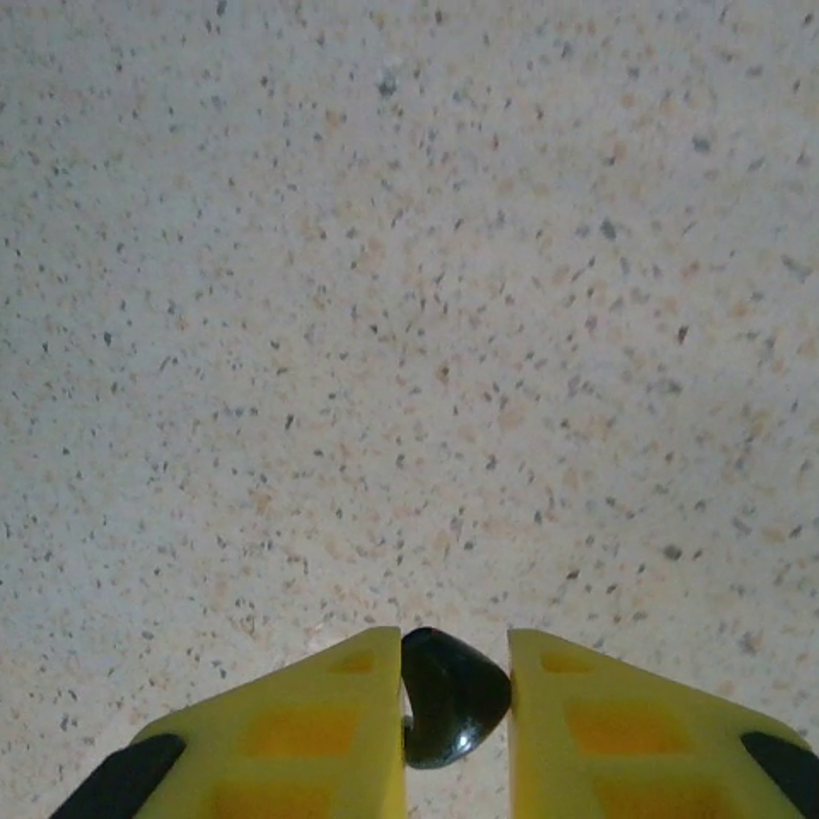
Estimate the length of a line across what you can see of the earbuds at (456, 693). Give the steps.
Physical span ≈ 1.5 cm
Edge pixels: (454, 637), (460, 758)
Span in the image = √((460 − 454)² + (758 − 637)²) = 121 px
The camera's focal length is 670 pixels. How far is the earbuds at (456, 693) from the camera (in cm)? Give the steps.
Depth = focal length × physical span ÷ span in the image = 670 × 1.5 ÷ 121 = 8.3 cm
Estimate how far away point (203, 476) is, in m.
0.195
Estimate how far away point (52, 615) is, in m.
0.217
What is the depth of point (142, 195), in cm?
20.5
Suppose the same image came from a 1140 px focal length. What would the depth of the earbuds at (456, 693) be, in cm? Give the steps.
Depth = focal length × physical span ÷ span in the image = 1140 × 1.5 ÷ 121 = 14.1 cm
